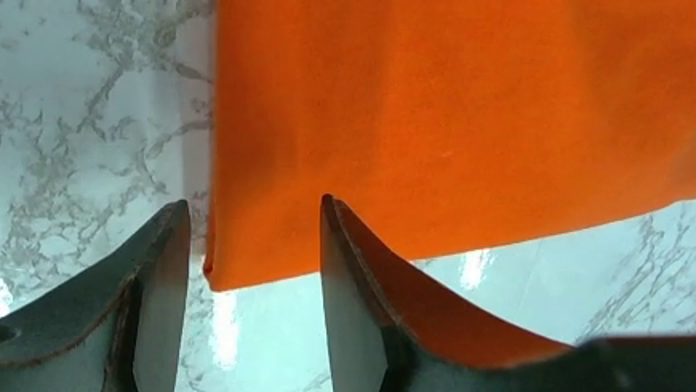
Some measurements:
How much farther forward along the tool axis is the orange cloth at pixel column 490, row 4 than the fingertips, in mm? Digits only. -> 53
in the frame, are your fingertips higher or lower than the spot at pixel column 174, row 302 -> higher
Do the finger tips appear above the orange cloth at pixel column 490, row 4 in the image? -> no
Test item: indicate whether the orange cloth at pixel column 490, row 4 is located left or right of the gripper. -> right
